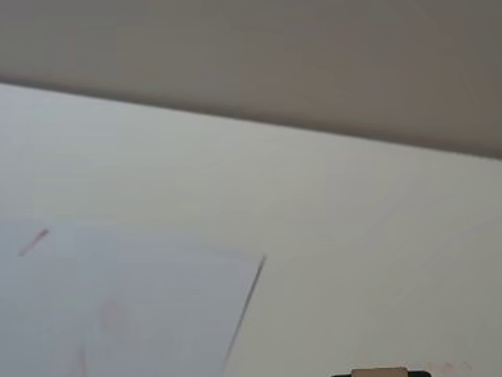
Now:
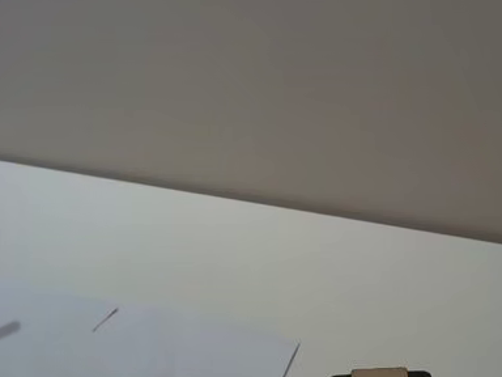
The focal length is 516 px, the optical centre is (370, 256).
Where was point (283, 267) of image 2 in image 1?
[247, 180]
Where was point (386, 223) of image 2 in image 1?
[359, 133]
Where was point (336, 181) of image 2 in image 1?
[303, 85]
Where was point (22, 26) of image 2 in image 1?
out of view
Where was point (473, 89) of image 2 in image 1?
out of view
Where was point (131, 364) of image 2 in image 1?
[77, 288]
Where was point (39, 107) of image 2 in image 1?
out of view
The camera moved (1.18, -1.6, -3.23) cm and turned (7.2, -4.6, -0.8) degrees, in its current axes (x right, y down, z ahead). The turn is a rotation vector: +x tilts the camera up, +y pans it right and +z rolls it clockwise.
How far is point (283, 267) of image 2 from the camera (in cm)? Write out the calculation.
Match in image 1: (247, 180)
Lens distortion: small
With the camera's turn undone = (247, 180) rotated by (-7.2, 4.6, 0.8) degrees = (292, 245)
Parallax in y = 245 - 267 = -22 px
Pixels from centre = 245 - 256 = -11 px
Depth = (focal length * move down - pixels from centre * move ahead) / parallax = (516 * (-1.6) - (-11) * (-3.23)) / (-22) = (-825.6 - 35.53) / (-22) = -861.13 / (-22) = 39.1 cm
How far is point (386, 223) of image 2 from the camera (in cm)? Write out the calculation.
Match in image 1: (359, 133)
Lens distortion: small
With the camera's turn undone = (359, 133) rotated by (-7.2, 4.6, 0.8) degrees = (402, 200)
Parallax in y = 200 - 223 = -23 px
Pixels from centre = 200 - 256 = -56 px
Depth = (focal length * move down - pixels from centre * move ahead) / parallax = (516 * (-1.6) - (-56) * (-3.23)) / (-23) = (-825.6 - 180.88) / (-23) = -1006.48 / (-23) = 43.8 cm
